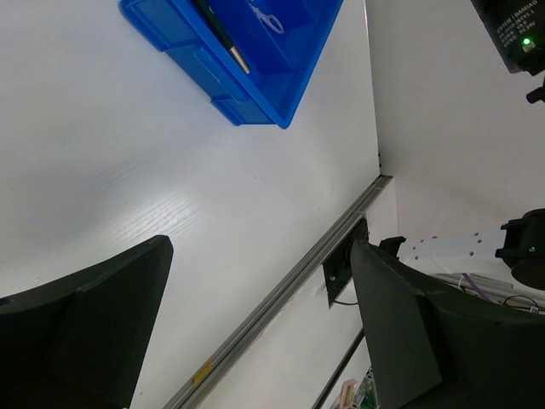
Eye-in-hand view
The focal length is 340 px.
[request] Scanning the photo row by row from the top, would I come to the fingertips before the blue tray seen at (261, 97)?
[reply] No.
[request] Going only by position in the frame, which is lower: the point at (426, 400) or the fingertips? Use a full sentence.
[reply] In the frame, the point at (426, 400) appears lower than the fingertips.
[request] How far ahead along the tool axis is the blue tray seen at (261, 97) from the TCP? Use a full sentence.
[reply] The along-axis distance from the fingertips to the blue tray seen at (261, 97) works out to 0.238 meters.
